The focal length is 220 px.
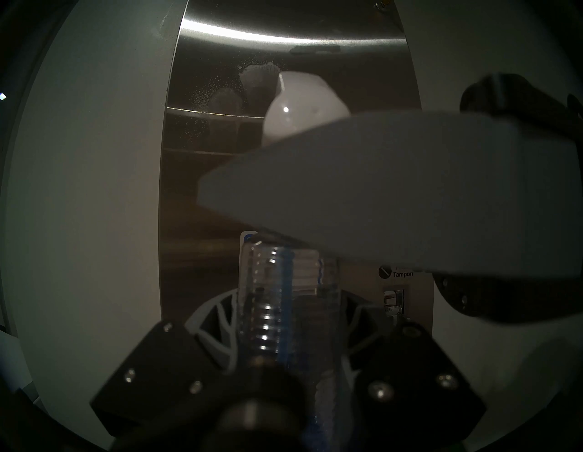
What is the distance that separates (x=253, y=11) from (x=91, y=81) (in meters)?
0.21

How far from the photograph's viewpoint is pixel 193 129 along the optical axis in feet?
0.69

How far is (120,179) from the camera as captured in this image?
19.9 cm

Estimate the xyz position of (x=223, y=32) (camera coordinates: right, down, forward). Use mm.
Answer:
(-78, -226, 219)

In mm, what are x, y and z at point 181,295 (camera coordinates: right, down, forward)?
(-105, 66, 204)

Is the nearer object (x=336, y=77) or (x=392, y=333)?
(x=392, y=333)

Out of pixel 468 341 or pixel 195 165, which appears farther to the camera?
pixel 468 341

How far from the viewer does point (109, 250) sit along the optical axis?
7.66 inches

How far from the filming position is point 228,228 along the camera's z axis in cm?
21.4

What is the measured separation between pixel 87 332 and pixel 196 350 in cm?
22.6

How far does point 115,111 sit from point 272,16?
216mm

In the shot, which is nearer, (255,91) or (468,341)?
(255,91)

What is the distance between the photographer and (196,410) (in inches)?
1.89

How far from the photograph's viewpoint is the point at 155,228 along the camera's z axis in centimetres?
20.3

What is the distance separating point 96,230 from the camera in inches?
7.59

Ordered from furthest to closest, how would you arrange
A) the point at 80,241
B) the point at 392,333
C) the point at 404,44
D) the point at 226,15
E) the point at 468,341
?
the point at 468,341
the point at 404,44
the point at 226,15
the point at 80,241
the point at 392,333

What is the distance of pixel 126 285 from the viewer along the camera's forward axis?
0.643 ft

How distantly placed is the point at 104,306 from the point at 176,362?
0.20m

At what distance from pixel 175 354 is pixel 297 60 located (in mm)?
289

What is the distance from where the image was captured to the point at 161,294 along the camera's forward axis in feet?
0.66

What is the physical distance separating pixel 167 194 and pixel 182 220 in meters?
0.03

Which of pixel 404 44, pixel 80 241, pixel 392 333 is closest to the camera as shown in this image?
pixel 392 333

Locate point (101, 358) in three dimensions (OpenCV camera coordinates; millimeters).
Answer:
(-199, 138, 187)
